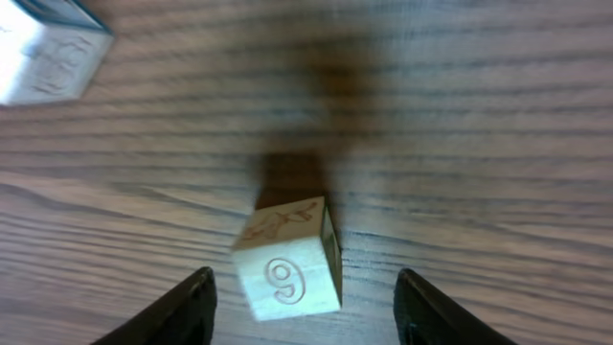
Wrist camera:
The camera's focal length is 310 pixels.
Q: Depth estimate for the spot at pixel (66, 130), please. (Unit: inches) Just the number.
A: 4.9
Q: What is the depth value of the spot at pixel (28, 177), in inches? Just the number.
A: 5.3
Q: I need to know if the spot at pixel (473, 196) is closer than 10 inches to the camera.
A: Yep
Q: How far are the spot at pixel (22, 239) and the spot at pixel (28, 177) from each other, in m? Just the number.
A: 0.034
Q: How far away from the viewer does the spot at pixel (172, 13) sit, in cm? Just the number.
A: 10.6
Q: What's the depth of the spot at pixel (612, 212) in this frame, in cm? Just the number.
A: 11.0
